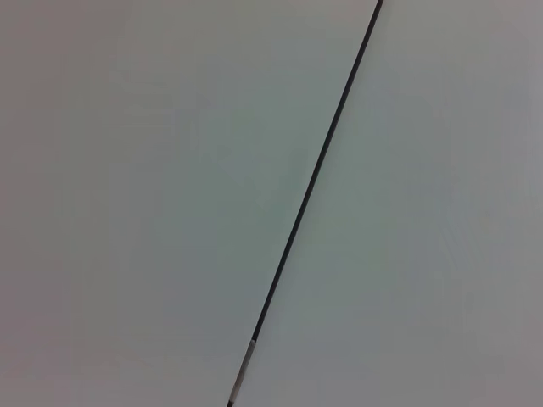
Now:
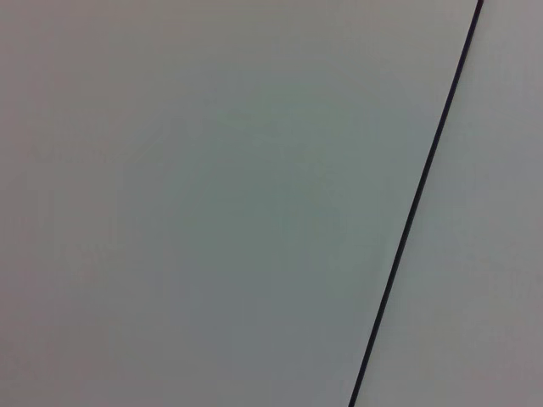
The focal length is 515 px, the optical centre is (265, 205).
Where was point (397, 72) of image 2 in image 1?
out of view
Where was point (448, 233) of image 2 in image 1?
[363, 152]
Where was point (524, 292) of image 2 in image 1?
[427, 211]
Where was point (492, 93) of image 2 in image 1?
[415, 15]
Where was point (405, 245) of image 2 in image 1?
[322, 162]
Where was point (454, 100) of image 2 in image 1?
[379, 18]
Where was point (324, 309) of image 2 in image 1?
[240, 222]
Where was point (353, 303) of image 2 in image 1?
[269, 216]
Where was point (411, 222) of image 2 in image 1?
[329, 139]
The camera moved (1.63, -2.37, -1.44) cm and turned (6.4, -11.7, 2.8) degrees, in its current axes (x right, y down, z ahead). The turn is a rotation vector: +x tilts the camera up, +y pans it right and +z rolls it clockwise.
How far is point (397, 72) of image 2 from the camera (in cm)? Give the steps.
Same point in image 1: out of view, so can't triangulate
Depth ≈ 39.2 cm
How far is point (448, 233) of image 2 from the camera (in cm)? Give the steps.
Same point in image 1: (363, 152)
Lens distortion: small
Corrected for the turn = (363, 152) rotated by (-6.4, 11.7, -2.8) degrees = (476, 201)
Shift in y = 201 - 233 = -32 px
Pixels from centre = 201 - 205 = -4 px
Depth = (focal length * move down - pixels from centre * move ahead) / shift = (515 * (-2.37) - (-4) * (-1.44)) / (-32) = (-1220.55 - 5.76) / (-32) = -1226.31 / (-32) = 38.3 cm
